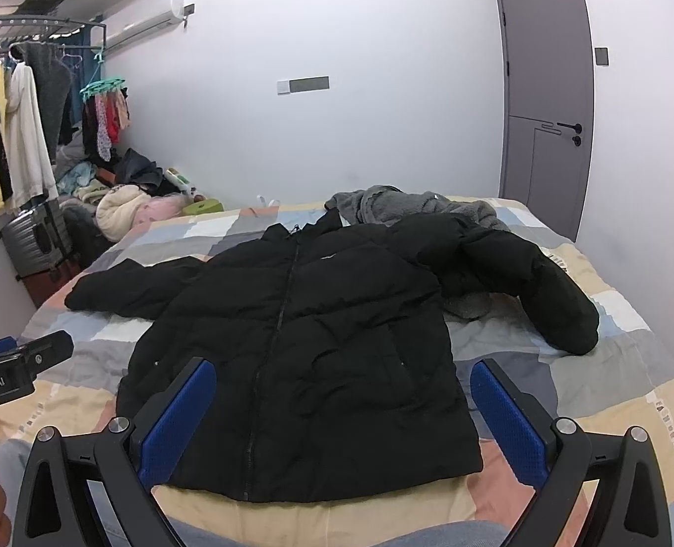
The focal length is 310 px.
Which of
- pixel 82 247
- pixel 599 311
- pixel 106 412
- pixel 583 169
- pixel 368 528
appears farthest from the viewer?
pixel 82 247

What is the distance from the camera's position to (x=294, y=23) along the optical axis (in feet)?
4.756

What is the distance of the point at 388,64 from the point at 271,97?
78.9cm

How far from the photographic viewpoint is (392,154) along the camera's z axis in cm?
192.0

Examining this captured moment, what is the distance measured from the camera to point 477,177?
196.9 centimetres

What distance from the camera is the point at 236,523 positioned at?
0.878 feet

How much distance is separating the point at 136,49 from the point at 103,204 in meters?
1.212

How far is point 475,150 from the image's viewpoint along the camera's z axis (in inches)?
73.69

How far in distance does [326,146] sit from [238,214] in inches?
39.94

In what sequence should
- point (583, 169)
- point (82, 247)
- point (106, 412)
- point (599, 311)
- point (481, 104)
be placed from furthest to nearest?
point (481, 104) → point (82, 247) → point (583, 169) → point (599, 311) → point (106, 412)

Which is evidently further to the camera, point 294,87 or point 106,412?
point 294,87

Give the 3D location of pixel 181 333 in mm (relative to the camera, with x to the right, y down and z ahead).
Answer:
(-269, 104, 472)

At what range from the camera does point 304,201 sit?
209.1 cm

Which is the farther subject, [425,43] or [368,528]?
[425,43]

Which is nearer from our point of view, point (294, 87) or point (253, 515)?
point (253, 515)

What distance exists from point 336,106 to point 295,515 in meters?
2.015

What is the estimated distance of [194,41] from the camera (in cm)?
145.8

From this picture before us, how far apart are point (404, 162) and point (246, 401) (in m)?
1.928

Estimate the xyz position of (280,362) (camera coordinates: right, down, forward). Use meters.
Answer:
(-0.077, 0.122, 0.401)

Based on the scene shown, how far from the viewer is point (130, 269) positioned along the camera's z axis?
629mm

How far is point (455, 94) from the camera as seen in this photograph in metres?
1.677

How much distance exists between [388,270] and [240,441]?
354mm

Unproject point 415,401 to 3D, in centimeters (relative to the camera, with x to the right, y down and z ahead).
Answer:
(9.5, 15.5, 33.8)
